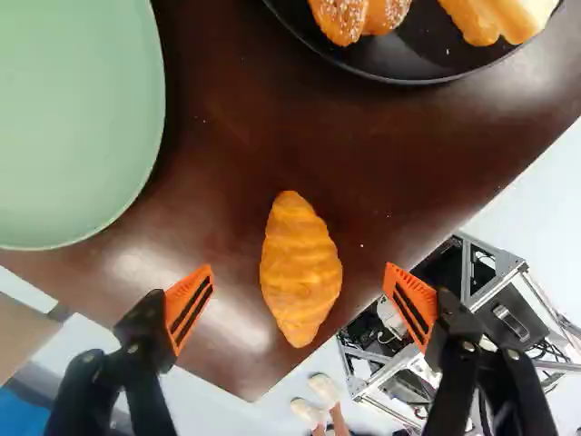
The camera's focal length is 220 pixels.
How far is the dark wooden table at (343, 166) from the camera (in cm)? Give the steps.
Actual size ~ 27.1 cm
Endpoints: (166, 52), (447, 234)
Apparent size = sqrt((447 - 166)**2 + (234 - 52)**2) = 335 px
Distance from the camera = focal length * actual size / apparent size = 220 * 27.1 / 335 = 17.8 cm
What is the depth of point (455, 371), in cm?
9.4
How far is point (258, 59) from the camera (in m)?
0.15
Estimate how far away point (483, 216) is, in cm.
100.1
